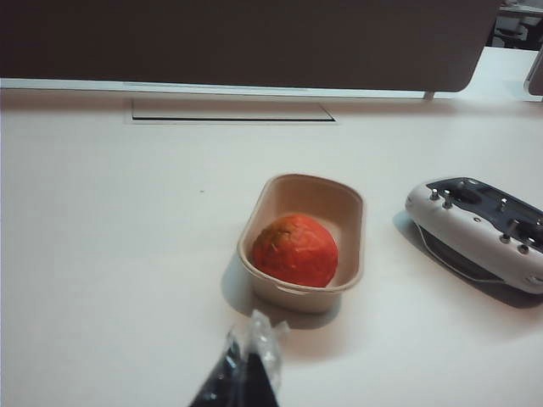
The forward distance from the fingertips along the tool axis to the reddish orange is 19 centimetres.
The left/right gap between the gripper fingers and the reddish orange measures 2 centimetres to the right.
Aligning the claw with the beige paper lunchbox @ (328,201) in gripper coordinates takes 7 centimetres to the right and 14 centimetres down.
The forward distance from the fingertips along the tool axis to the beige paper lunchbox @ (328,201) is 34 centimetres.
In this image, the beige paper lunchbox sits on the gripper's right.
